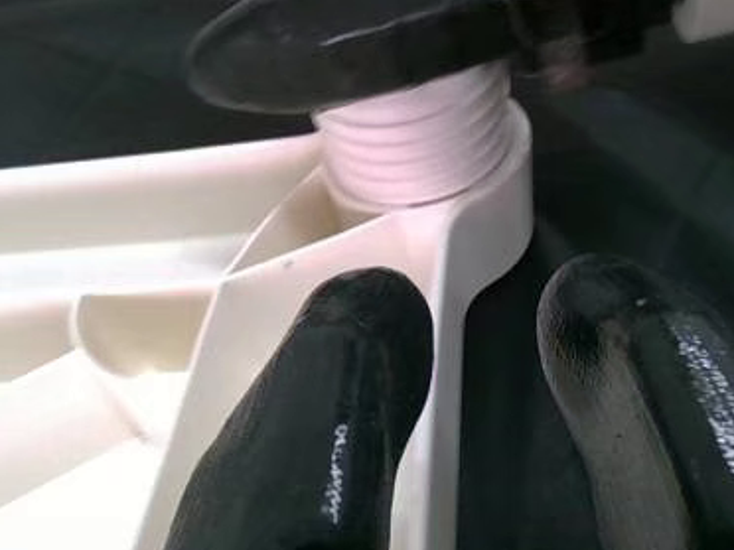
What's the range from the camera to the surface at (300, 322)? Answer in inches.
3.3 in
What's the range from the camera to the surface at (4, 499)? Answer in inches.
7.2 in
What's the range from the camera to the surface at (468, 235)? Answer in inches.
7.0 in
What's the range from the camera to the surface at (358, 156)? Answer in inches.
6.7 in
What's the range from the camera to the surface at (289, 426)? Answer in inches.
2.7 in
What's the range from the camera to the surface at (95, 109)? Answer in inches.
11.3 in
